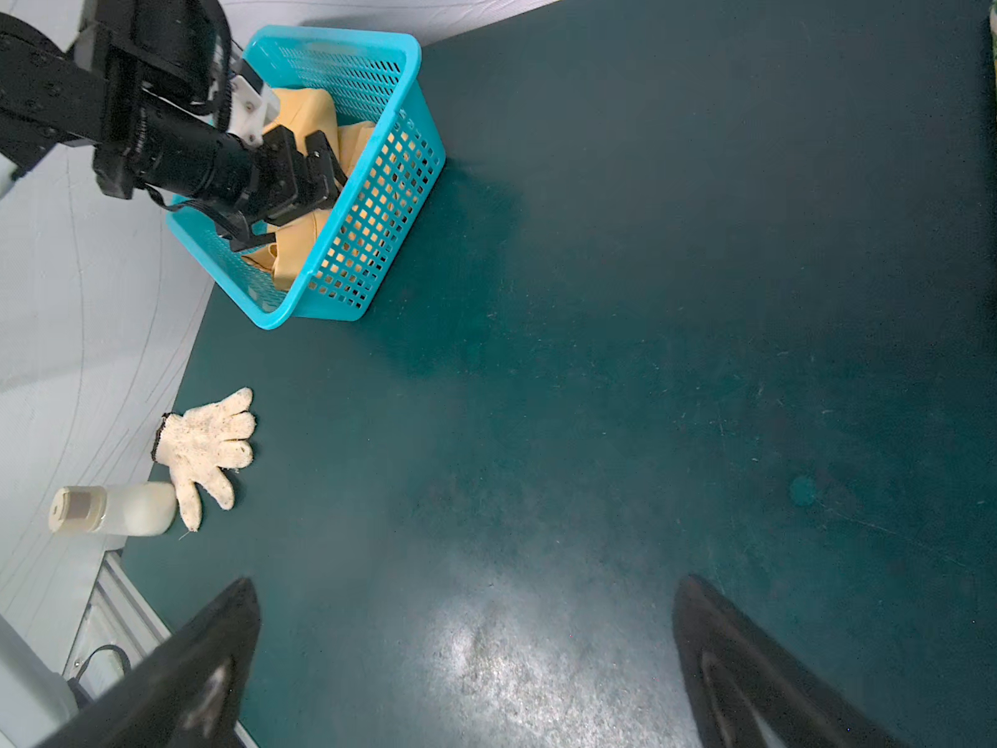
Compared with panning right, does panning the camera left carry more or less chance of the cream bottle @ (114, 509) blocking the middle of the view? more
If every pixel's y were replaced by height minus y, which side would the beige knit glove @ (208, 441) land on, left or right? left
